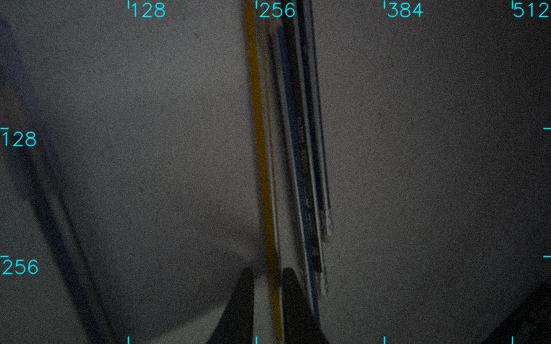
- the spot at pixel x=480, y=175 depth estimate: 17.1 cm
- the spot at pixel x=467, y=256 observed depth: 18.9 cm
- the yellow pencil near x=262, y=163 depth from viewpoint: 9.1 cm
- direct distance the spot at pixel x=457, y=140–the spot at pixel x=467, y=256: 11.9 cm
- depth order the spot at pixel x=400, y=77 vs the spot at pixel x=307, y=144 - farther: The spot at pixel x=400, y=77
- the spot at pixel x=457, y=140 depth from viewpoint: 14.9 cm
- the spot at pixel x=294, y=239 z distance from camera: 10.7 cm
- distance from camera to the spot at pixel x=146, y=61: 6.9 cm
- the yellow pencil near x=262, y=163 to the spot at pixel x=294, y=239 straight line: 4.6 cm
